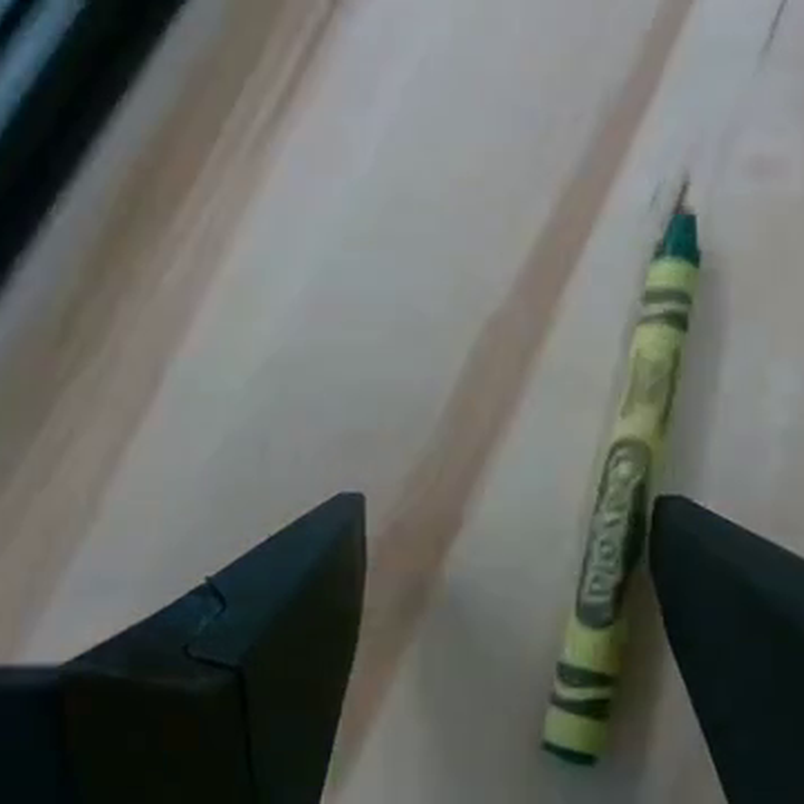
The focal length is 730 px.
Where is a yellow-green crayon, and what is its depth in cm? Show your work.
Location: (624, 519)
Opposite edges: (570, 759), (683, 185)
Apparent size = √((683 - 570)² + (759 - 185)²) = 585 px
Physical size ≈ 9.6 cm
Distance from the camera = focal length × physical size / apparent size = 730 × 9.6 / 585 = 12.0 cm
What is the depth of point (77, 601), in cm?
11.5
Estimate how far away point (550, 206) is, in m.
0.128
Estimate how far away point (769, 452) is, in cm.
11.5
